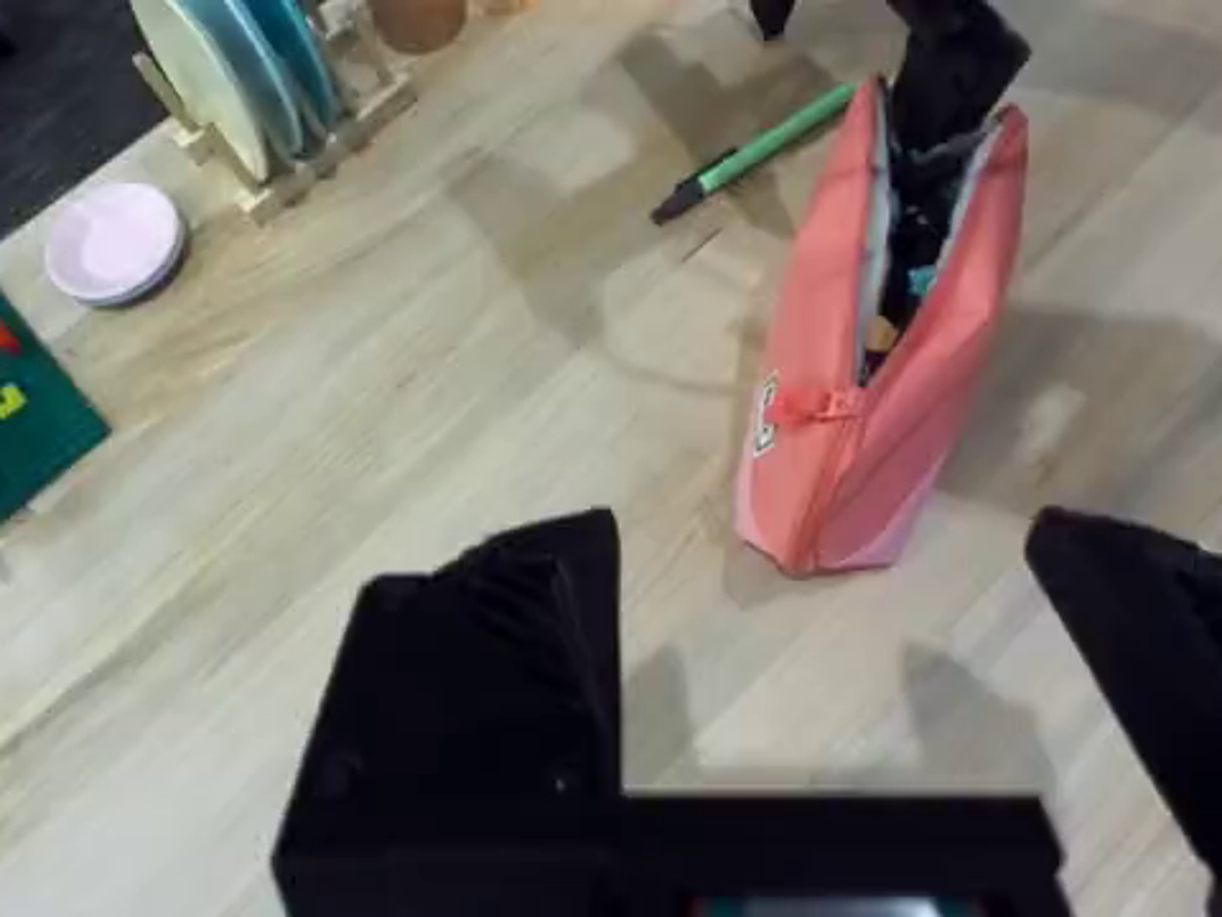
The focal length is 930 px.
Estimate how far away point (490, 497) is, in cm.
46.5
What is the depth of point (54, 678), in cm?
45.6
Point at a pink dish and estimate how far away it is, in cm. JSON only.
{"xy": [115, 243], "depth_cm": 54.1}
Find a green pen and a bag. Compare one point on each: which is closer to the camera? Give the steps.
Green pen: at (698, 182), depth ≈ 50.8 cm
Bag: at (856, 421), depth ≈ 35.9 cm
Compare the depths: 35.9 < 50.8
Answer: bag
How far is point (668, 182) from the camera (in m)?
0.52
